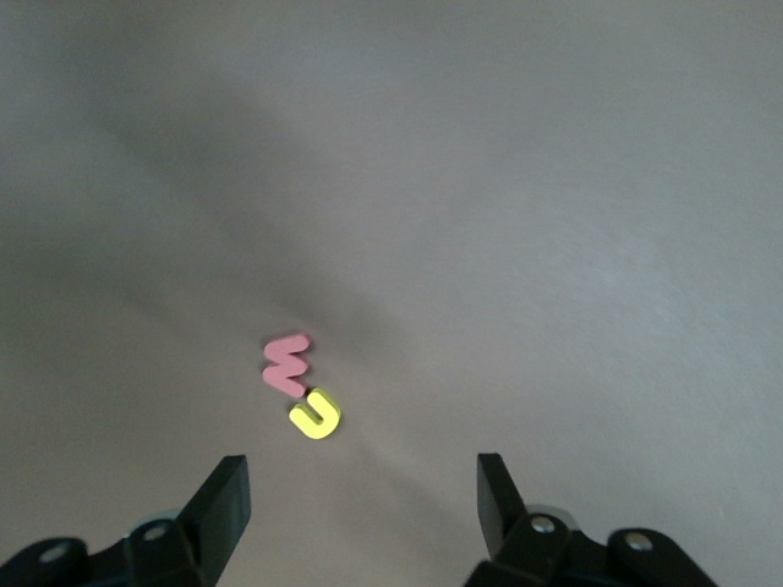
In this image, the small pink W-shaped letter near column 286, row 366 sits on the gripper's left.
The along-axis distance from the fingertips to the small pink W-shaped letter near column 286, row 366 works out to 10 centimetres.
